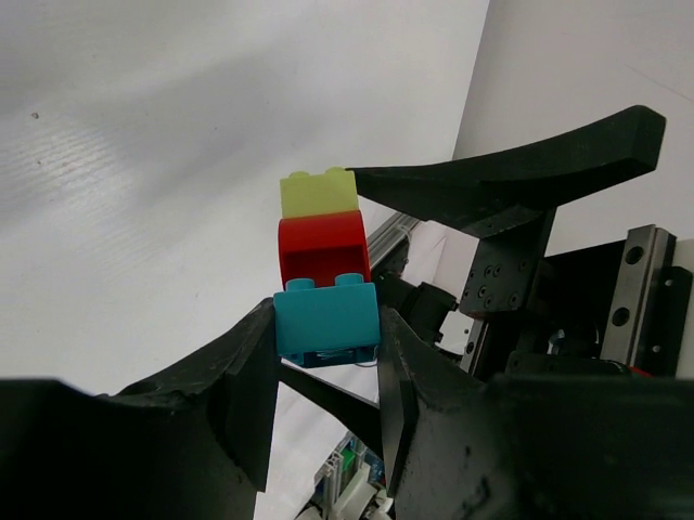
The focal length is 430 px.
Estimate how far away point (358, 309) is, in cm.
12.9
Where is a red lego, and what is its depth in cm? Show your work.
Location: (321, 246)
Edge pixels: (279, 256), (366, 245)
Span in pixels = √((366 - 279)² + (256 - 245)²) = 88 px
Actual span ≈ 3.1 cm
Depth = focal length · actual span / span in pixels = 430 · 3.1 / 88 = 15.1 cm
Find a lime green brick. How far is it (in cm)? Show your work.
Location: (323, 194)
Edge pixels: (281, 196), (354, 188)
Span in pixels = √((354 - 281)² + (196 - 188)²) = 73 px
Actual span ≈ 3.1 cm
Depth = focal length · actual span / span in pixels = 430 · 3.1 / 73 = 18.3 cm
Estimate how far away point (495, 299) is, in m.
0.18
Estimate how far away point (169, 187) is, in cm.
27.7
